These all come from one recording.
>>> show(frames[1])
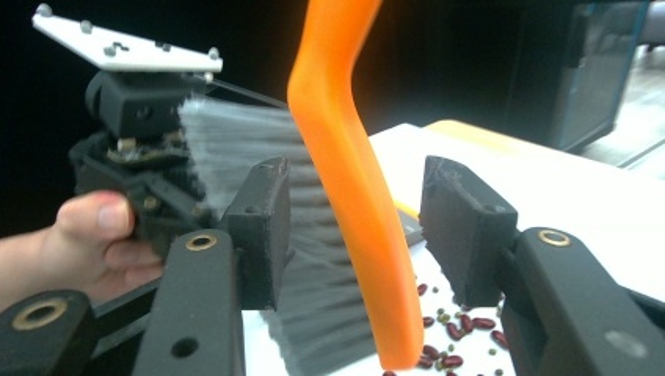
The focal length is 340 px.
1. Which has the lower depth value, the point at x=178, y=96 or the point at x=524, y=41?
The point at x=178, y=96
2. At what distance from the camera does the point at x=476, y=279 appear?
8 centimetres
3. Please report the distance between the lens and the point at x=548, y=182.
41 centimetres
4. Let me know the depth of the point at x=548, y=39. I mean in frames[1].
123 centimetres
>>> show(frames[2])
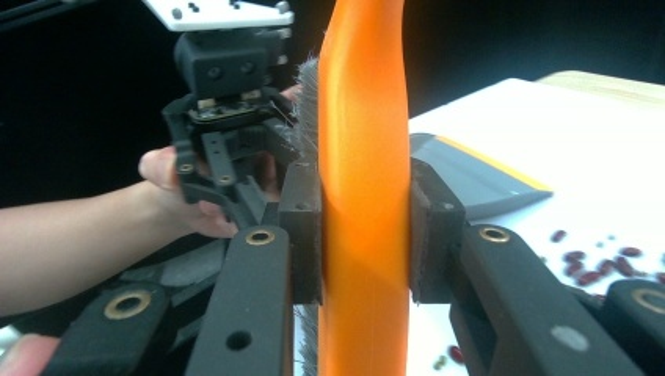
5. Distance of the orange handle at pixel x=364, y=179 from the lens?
8 centimetres
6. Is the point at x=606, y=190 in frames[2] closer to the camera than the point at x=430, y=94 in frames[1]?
Yes
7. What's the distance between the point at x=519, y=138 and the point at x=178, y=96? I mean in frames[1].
149 centimetres
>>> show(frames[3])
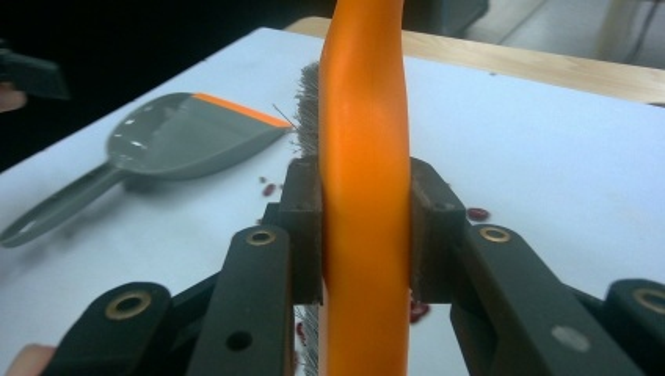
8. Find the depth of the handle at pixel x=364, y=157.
8 centimetres
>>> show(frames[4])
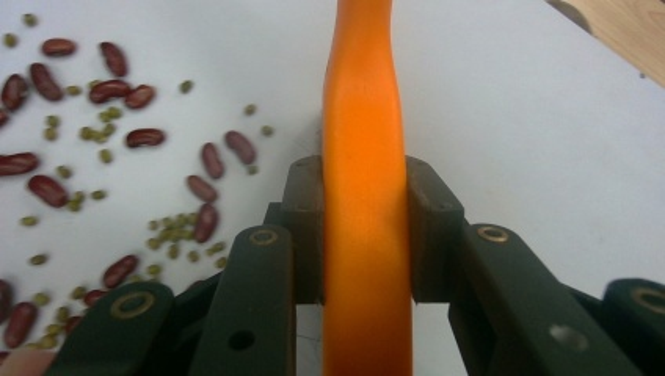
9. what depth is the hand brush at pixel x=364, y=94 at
8 centimetres
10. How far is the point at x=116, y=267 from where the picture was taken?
13 centimetres
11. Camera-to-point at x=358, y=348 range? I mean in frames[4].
8 centimetres
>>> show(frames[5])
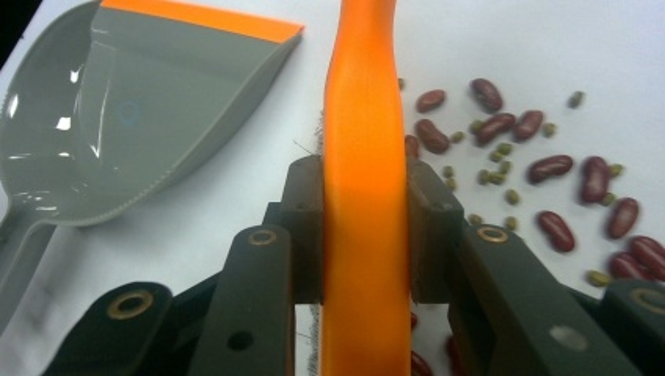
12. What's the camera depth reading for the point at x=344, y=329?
8 centimetres
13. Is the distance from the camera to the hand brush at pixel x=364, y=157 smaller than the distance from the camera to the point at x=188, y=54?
Yes
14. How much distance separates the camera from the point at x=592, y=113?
13 centimetres
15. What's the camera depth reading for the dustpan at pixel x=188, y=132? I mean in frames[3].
39 centimetres
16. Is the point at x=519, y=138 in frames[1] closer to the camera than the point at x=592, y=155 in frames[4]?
No
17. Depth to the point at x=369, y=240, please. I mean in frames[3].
8 centimetres
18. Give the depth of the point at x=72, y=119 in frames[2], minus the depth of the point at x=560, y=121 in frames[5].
60 centimetres
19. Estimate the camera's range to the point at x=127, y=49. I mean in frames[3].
90 centimetres
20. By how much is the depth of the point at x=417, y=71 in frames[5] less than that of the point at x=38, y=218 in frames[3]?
12 centimetres
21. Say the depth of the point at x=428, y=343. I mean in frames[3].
20 centimetres
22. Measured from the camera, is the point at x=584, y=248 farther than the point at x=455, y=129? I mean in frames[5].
No
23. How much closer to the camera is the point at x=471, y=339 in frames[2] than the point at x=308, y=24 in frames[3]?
53 centimetres
